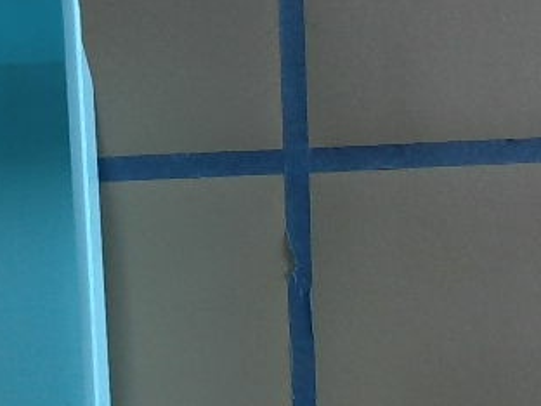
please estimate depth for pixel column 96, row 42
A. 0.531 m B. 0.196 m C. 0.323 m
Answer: C
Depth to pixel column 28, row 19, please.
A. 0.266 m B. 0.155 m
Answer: A
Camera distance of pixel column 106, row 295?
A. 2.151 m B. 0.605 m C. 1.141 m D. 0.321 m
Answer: D
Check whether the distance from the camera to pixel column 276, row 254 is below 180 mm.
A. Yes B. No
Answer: B
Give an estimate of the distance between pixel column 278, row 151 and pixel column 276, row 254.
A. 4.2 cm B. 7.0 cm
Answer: A
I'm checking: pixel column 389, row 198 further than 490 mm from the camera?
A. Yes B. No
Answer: B
